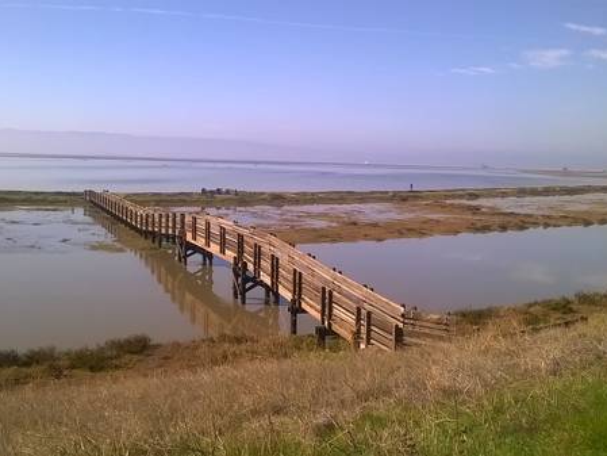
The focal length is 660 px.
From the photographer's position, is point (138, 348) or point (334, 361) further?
point (138, 348)

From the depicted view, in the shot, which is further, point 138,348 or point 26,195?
point 26,195

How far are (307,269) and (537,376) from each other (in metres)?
10.0

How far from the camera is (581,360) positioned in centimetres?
725

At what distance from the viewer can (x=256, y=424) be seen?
16.7 ft

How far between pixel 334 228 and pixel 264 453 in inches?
1351

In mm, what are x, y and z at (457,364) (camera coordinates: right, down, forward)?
(1670, 1481, 7133)

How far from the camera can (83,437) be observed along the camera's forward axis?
4772mm

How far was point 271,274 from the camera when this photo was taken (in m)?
18.6

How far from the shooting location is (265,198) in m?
60.1

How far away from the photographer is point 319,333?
14.7 meters

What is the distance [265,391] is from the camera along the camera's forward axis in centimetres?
680

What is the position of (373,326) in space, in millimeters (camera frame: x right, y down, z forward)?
(1407, 1977, 13153)

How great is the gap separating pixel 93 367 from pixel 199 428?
8.99 meters

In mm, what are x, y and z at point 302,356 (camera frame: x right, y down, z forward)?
(-26, 2311, 11797)

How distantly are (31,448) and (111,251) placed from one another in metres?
25.3

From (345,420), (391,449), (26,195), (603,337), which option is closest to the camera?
(391,449)

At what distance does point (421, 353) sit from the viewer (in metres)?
9.79

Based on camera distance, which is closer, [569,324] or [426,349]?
[426,349]

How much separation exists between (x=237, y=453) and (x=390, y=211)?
4759 cm

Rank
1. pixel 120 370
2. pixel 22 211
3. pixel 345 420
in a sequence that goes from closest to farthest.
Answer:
pixel 345 420
pixel 120 370
pixel 22 211

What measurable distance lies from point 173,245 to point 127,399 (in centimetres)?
2395

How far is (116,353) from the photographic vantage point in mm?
14025
